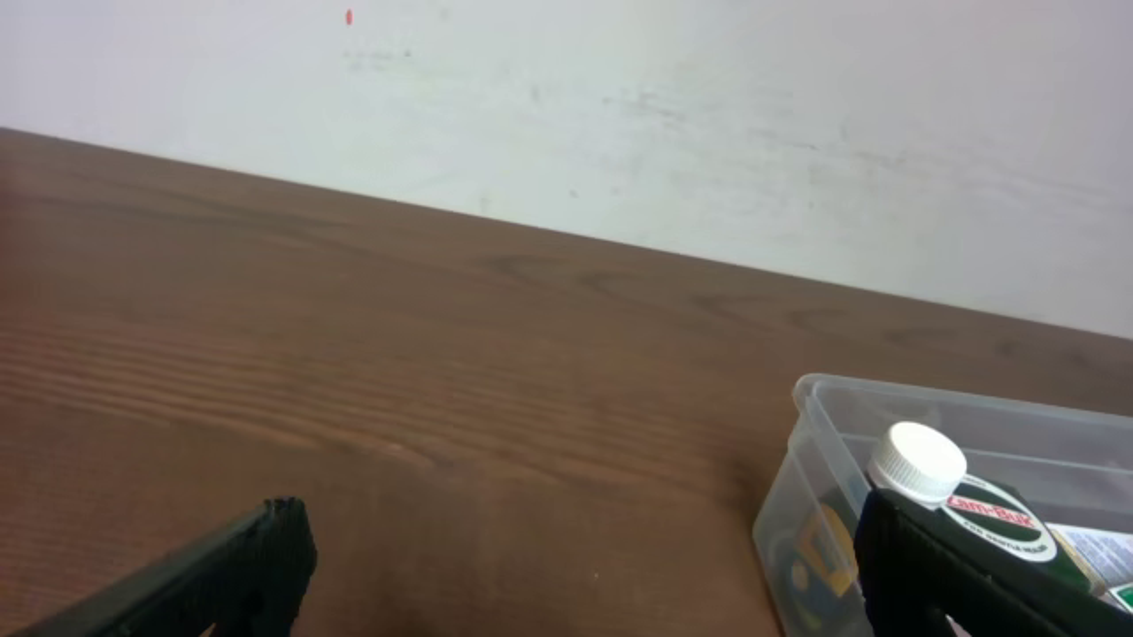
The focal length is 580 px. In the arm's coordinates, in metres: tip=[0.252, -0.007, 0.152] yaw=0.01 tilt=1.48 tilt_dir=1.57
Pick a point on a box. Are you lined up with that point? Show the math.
Box: at (1048, 450)
Going straight down, the gripper lands: below the image
Offset right in the image ≈ 0.287 m
Offset up in the image ≈ 0.168 m
Image right, in the arm's axes = (cos(yaw), sin(yaw)) = (cos(0.01), sin(0.01)) = (1.000, 0.010)
Image up, in the arm's axes = (-sin(yaw), cos(yaw)) = (-0.010, 1.000)
Move = offset right × image right + offset up × image up = 0.287 × (1.000, 0.010) + 0.168 × (-0.010, 1.000) = (0.285, 0.171) m
Goal = tip + move = (0.252, -0.007) + (0.285, 0.171) = (0.537, 0.164) m
Distance to move = √(0.285² + 0.171²) = 0.332 m
Lined up (within 0.02 m)? 0.332 ≥ 0.02, so no
